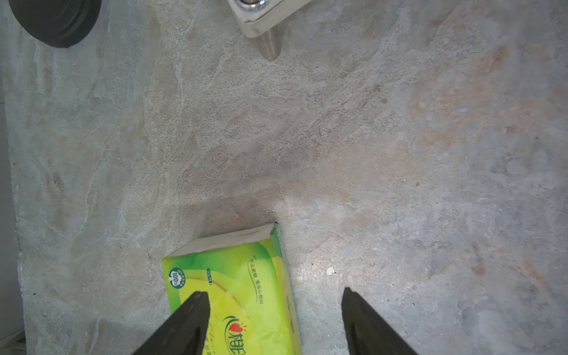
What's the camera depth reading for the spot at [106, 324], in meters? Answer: 0.249
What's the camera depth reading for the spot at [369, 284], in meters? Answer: 0.199
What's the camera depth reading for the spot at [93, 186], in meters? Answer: 0.240
